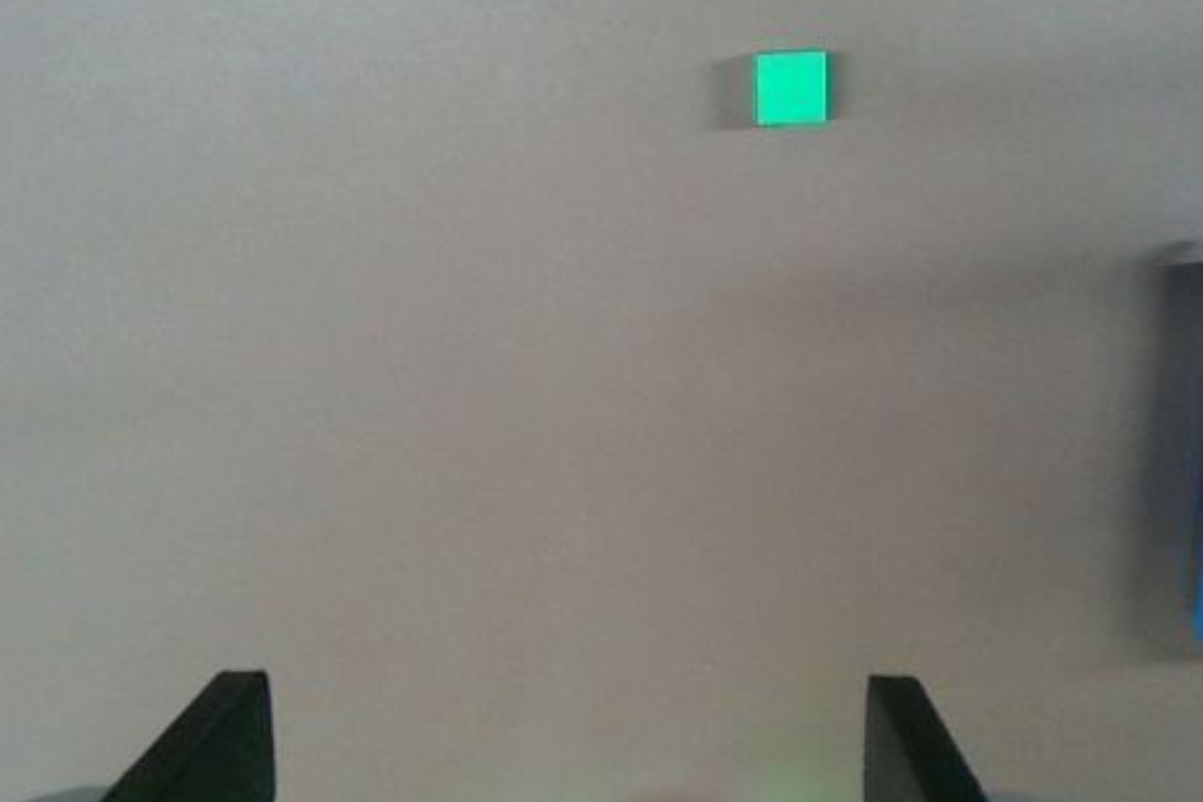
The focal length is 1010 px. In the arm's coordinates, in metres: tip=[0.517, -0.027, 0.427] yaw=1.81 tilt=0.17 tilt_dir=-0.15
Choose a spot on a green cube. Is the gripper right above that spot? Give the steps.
Green cube: pixel (792, 76)
Where the gripper would land: (664, 292)
Error right in the picture: about 0.067 m
Error up in the picture: about 0.111 m
Picture right, in the arm's axes = (cos(yaw), sin(yaw)) = (cos(1.81), sin(1.81)) = (-0.237, 0.972)
Picture up, in the arm's axes = (-sin(yaw), cos(yaw)) = (-0.972, -0.237)
Move = error right * picture right + error up * picture up = 0.067 * (-0.237, 0.972) + 0.111 * (-0.972, -0.237) = (-0.124, 0.039) m
Goal = tip + move = (0.517, -0.027) + (-0.124, 0.039) = (0.393, 0.012) m
Distance to move = sqrt((-0.124)^2 + 0.039^2) = 0.130 m
Lined up (within 0.02 m)? 0.130 >= 0.02, so no
